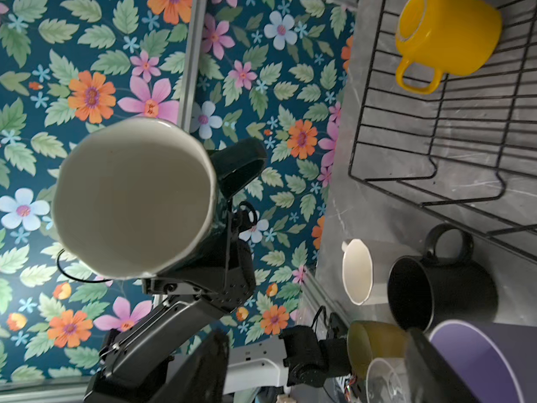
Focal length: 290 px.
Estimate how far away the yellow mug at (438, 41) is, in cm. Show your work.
Physical span: about 11.4 cm
Edges: (398, 23), (483, 63)
Span in pixels = sqrt((483 - 398)^2 + (63 - 23)^2) = 94 px
Depth = focal length * physical span / span in pixels = 290 * 11.4 / 94 = 35.2 cm
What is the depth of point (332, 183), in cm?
77.2
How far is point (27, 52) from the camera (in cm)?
60.2
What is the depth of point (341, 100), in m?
0.859
